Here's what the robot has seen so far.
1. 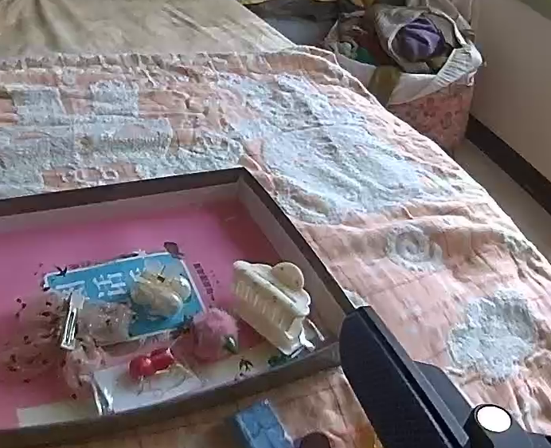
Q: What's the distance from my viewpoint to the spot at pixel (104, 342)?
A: 33.7 centimetres
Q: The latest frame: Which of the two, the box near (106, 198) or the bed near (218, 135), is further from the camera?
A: the bed
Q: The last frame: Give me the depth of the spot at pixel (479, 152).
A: 187.3 centimetres
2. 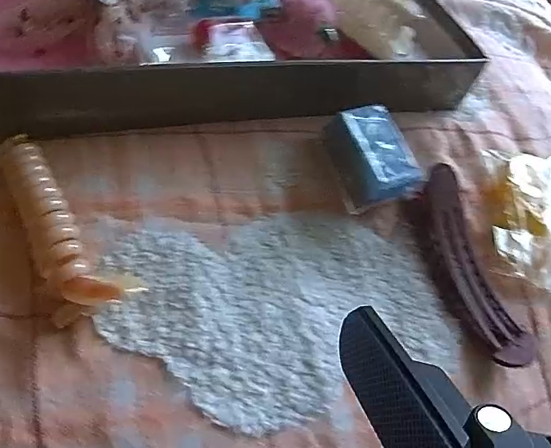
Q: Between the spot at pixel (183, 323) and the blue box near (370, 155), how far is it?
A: 10.9 centimetres
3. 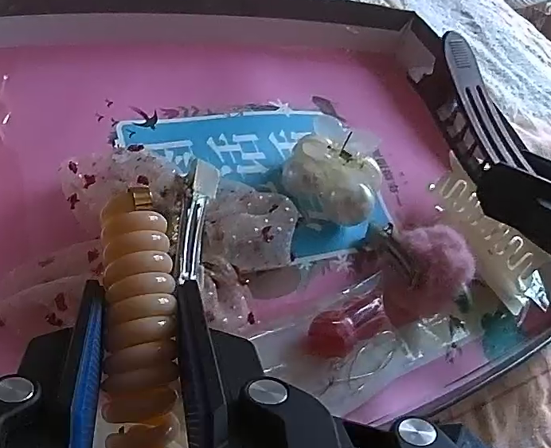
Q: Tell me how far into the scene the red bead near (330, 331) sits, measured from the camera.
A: 16.4 centimetres
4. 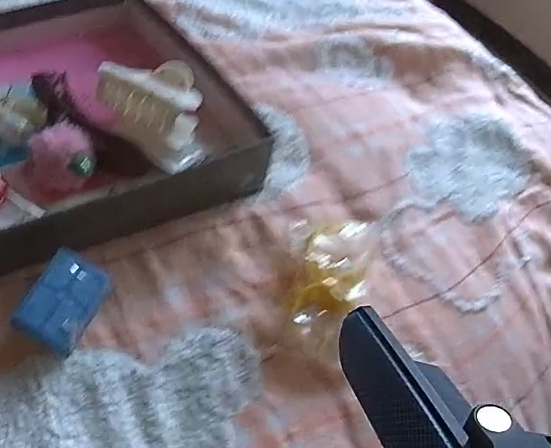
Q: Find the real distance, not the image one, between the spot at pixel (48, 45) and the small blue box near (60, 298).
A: 25.5 centimetres
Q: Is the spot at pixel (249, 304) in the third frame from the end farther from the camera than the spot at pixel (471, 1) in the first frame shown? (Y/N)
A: N
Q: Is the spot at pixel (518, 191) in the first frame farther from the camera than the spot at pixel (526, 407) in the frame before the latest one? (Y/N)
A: Y
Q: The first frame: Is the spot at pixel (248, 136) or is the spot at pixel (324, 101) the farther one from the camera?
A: the spot at pixel (324, 101)
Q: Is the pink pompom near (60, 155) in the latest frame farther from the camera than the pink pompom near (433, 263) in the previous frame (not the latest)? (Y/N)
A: Y
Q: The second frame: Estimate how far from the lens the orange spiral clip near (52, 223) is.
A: 15.3 centimetres
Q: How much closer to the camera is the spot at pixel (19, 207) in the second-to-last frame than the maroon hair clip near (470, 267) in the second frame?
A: 5.9 centimetres
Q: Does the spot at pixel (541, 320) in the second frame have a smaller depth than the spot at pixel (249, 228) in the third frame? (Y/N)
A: N
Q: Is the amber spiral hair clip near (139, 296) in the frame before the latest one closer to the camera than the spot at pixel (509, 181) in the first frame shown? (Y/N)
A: Y
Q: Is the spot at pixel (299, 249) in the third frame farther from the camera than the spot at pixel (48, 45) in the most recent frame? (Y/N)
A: N
